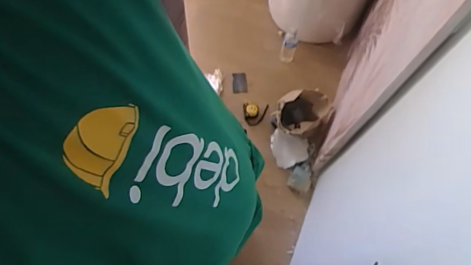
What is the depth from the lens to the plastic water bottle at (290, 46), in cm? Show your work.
Opposite edges: (294, 30), (286, 62)
Real size across the view ≈ 15.3 cm
Apparent size = √((294 − 286)² + (62 − 30)²) = 33 px
Focal length ≈ 370 px
Distance from the camera = focal length × real size ÷ apparent size = 370 × 15.3 ÷ 33 = 171.5 cm
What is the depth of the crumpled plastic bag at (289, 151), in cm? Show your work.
Opposite edges: (279, 128), (279, 167)
Real size across the view ≈ 16.8 cm
Apparent size = 167 − 128 = 39 px
Distance from the camera = focal length × real size ÷ apparent size = 370 × 16.8 ÷ 39 = 159.4 cm
